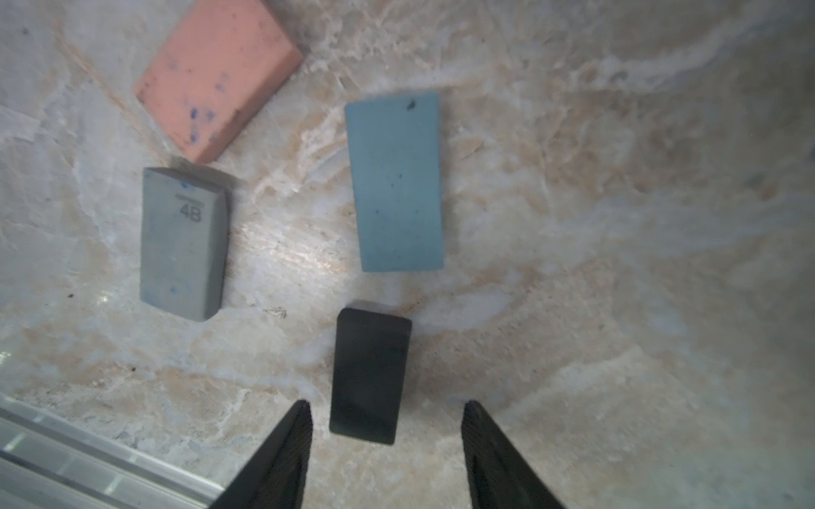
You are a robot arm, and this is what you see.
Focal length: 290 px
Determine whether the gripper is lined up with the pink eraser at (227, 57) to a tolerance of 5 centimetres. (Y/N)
N
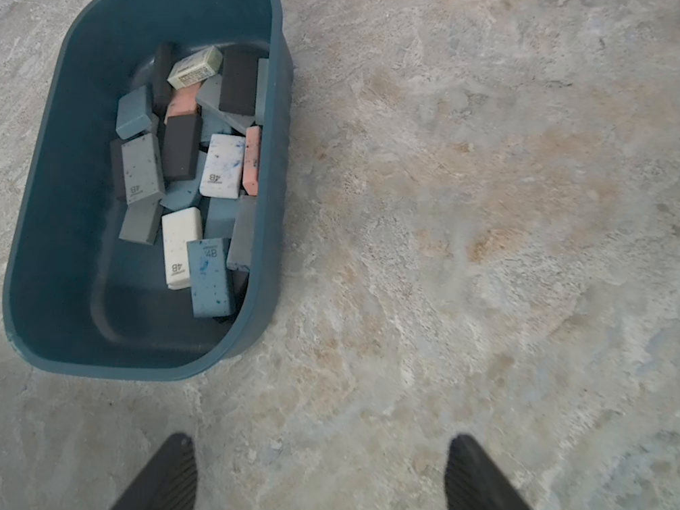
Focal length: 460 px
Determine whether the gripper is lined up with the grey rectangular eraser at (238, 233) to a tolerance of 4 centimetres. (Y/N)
N
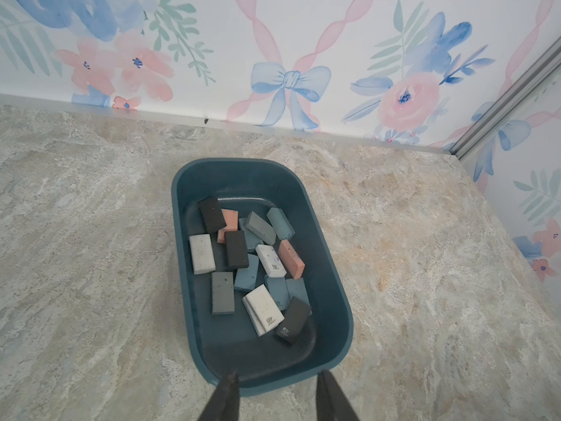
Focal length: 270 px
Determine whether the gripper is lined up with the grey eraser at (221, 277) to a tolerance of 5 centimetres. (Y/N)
N
